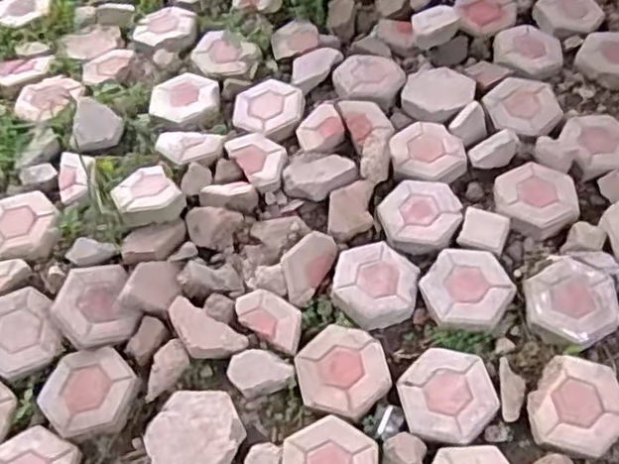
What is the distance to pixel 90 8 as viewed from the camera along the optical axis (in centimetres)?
219.5

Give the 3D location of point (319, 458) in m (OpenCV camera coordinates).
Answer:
(0.021, 0.459, 1.381)

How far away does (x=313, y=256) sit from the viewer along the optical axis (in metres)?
1.619

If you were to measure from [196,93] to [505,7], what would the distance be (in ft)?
3.114

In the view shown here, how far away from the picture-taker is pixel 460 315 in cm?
149.7

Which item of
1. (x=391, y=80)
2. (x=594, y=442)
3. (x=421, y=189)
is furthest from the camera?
(x=391, y=80)

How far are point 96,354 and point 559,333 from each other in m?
1.019

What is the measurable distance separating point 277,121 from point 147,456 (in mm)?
900

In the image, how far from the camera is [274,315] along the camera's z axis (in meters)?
1.562

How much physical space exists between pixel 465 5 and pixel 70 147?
1.223 meters

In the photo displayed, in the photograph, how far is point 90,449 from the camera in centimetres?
147.7

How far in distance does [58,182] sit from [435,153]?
0.988 meters

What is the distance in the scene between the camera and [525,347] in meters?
1.497

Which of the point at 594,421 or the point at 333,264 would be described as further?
the point at 333,264

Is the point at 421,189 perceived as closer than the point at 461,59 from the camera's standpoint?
Yes

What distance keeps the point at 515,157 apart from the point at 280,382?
32.54 inches

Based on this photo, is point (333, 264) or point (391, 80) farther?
point (391, 80)

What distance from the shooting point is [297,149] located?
1845 mm

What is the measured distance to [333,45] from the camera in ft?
6.562

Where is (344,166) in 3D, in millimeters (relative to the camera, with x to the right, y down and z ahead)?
(91, -170, 1755)

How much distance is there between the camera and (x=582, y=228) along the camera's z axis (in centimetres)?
160.6

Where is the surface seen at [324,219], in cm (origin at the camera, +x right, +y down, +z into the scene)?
(4.0, -3.2, 174.0)

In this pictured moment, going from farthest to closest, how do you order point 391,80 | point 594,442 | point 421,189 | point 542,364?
point 391,80, point 421,189, point 542,364, point 594,442
